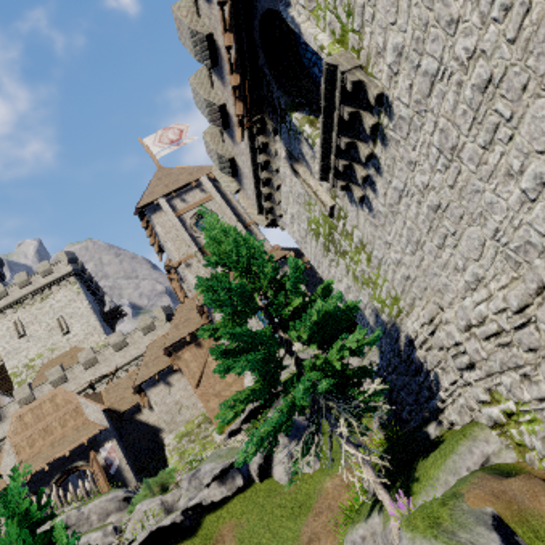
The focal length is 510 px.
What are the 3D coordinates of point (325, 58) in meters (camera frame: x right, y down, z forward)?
(1.10, -4.41, 10.10)

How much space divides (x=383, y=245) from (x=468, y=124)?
5.95m

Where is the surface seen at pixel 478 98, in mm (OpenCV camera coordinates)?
(3303, -2792, 7596)

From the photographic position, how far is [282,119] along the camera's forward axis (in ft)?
50.7

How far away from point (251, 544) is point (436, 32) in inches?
732

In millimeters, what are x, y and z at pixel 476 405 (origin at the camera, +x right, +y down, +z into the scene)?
(4911, 3150, 12097)

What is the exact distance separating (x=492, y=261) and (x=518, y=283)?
718 millimetres

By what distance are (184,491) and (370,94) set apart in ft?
61.4

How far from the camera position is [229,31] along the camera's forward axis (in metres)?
12.4

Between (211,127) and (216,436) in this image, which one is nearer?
(211,127)

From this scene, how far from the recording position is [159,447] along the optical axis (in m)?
40.2

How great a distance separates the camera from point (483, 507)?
879cm

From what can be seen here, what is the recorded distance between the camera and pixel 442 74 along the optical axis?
8031 millimetres

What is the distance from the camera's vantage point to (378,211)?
13.0m

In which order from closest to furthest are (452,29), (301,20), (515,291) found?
(452,29)
(515,291)
(301,20)

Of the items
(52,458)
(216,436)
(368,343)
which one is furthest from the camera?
(52,458)

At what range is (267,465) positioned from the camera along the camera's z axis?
23.1m

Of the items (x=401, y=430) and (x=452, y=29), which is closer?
(x=452, y=29)

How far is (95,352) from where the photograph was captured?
56026 millimetres

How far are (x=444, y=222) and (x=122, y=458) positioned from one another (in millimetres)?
32266

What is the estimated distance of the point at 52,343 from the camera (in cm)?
6260

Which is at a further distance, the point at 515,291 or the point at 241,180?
the point at 241,180

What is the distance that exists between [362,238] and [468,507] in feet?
25.7
